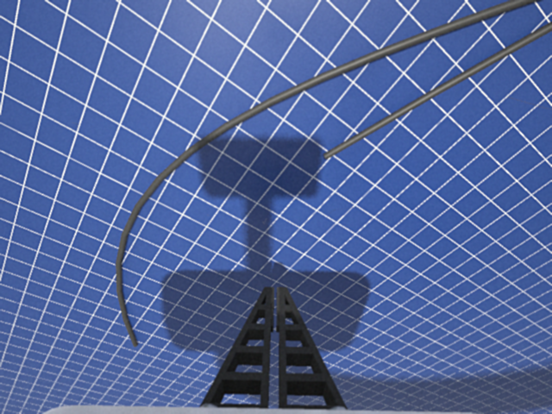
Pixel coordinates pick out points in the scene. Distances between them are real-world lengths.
the spot at (166, 118) / the spot at (476, 132) distance - 14.2 centimeters
estimated depth of the spot at (486, 294) - 19.4 centimeters
direct distance the spot at (270, 7)–the spot at (335, 0) - 2.4 centimeters
the spot at (270, 7) vs the spot at (234, 185) nearer - the spot at (270, 7)
depth of the spot at (166, 118) - 12.4 centimeters
point-to-point distance the spot at (486, 294)–the spot at (72, 248) - 27.0 centimeters
far object the spot at (476, 132) vs the spot at (72, 248) - the spot at (72, 248)
